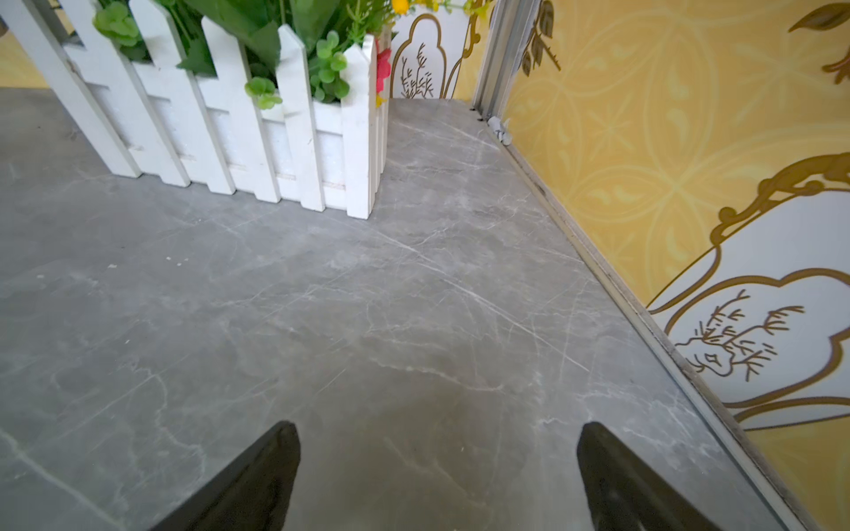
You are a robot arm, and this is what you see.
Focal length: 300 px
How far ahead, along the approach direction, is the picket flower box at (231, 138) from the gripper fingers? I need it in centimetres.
17.4
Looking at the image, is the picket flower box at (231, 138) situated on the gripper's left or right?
left
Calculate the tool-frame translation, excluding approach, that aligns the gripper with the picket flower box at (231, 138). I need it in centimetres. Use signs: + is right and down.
[-15.1, -6.9]
